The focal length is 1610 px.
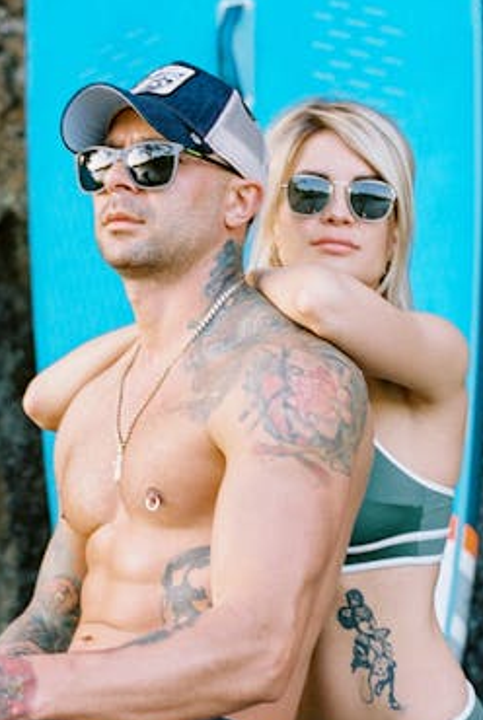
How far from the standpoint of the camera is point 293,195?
9.45ft

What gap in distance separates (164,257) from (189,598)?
480mm

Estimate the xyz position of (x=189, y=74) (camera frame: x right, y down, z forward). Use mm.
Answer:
(-74, -405, 2297)

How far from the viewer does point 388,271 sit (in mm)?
2924

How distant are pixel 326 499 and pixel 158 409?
346mm

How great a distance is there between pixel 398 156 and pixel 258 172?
631 mm

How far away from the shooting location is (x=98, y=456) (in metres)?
2.38

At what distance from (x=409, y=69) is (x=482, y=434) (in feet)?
3.03

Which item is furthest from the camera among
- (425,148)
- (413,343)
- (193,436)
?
(425,148)

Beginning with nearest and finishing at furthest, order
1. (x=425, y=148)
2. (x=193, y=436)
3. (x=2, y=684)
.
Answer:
(x=2, y=684) → (x=193, y=436) → (x=425, y=148)

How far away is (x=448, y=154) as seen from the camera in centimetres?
397

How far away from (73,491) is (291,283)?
452 mm

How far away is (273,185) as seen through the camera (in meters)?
2.94

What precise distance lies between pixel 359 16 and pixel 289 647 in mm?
2502

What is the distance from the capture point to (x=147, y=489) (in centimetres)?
225

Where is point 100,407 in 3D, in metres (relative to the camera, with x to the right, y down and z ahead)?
(-0.21, 0.07, 2.44)

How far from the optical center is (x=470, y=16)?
4004 millimetres

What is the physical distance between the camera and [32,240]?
4.30 metres

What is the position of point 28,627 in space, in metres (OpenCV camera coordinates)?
(-0.33, 0.41, 2.46)

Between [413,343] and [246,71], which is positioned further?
[246,71]

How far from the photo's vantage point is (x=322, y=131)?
292cm

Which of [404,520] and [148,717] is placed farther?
[404,520]
